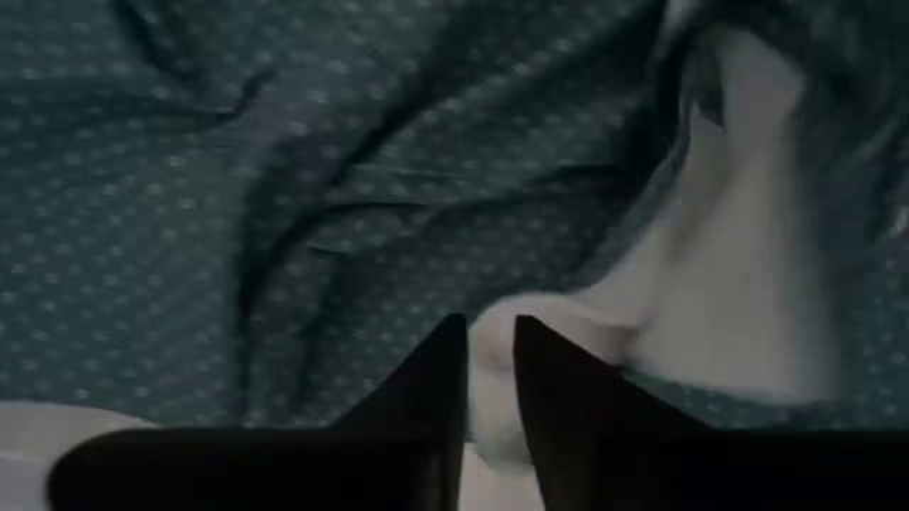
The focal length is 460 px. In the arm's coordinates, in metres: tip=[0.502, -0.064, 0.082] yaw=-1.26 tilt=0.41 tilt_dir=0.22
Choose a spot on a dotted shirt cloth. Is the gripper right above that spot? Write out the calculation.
Dotted shirt cloth: pixel (307, 171)
Going straight down, the gripper lands at: (478, 319)
Offset right in the picture: about -0.064 m
Offset up in the picture: about 0.055 m
Picture right, in the arm's axes = (cos(yaw), sin(yaw)) = (cos(-1.26), sin(-1.26)) = (0.306, -0.952)
Picture up, in the arm's axes = (-sin(yaw), cos(yaw)) = (0.952, 0.306)
Move = offset right * picture right + offset up * picture up = -0.064 * (0.306, -0.952) + 0.055 * (0.952, 0.306) = (0.033, 0.078) m
Target = tip + move = (0.502, -0.064) + (0.033, 0.078) = (0.535, 0.014) m
Distance to move = sqrt(0.033^2 + 0.078^2) = 0.085 m
Lined up (within 0.02 m)? 0.085 >= 0.02, so no
